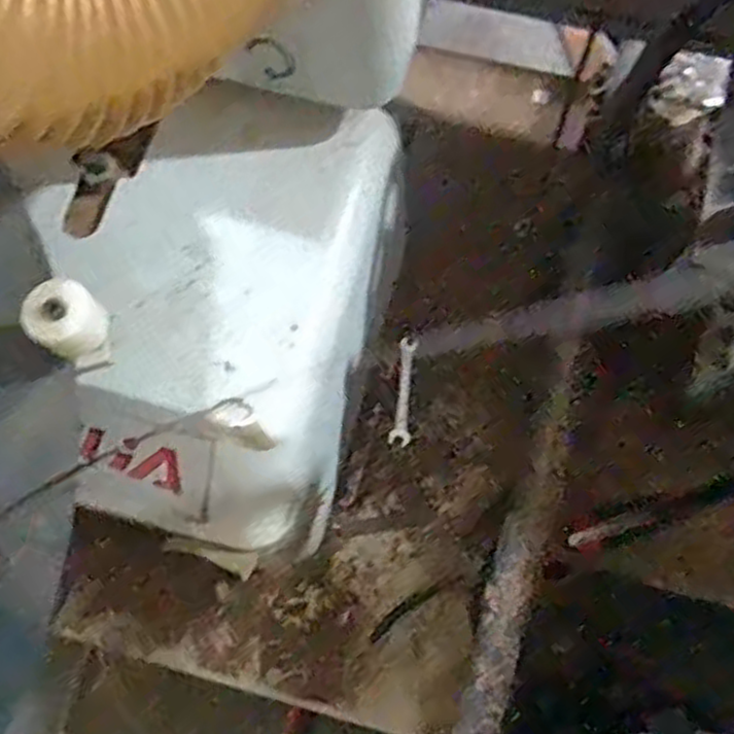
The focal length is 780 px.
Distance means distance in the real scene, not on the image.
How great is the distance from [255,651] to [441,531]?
21.4 centimetres

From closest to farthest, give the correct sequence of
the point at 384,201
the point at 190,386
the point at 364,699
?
the point at 190,386
the point at 384,201
the point at 364,699

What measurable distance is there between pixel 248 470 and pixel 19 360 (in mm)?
177

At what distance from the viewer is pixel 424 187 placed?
88.4cm

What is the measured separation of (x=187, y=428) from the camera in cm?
55.7

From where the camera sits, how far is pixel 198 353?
560mm

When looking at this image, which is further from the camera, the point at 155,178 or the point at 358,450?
the point at 358,450

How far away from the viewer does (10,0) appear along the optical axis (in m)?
0.295

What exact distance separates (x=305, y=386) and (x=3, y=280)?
0.221m

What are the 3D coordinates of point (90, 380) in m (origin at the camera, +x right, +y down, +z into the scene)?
(-0.192, 0.010, 0.555)

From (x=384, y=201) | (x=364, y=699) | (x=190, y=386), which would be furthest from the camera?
(x=364, y=699)

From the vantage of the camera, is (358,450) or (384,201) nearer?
(384,201)

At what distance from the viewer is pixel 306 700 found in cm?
74.7

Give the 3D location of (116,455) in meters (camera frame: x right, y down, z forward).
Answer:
(-0.180, 0.065, 0.572)

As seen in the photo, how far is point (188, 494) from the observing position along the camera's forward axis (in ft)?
1.877

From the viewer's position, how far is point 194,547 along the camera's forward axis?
1.913 feet

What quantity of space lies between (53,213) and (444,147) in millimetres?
450

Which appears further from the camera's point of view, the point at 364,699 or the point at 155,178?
the point at 364,699

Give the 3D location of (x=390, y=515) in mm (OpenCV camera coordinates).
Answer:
(24, 151, 786)

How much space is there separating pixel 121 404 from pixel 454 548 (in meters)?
0.374

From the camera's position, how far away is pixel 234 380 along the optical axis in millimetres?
553

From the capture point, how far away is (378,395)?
81.7cm

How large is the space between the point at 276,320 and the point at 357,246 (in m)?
0.094
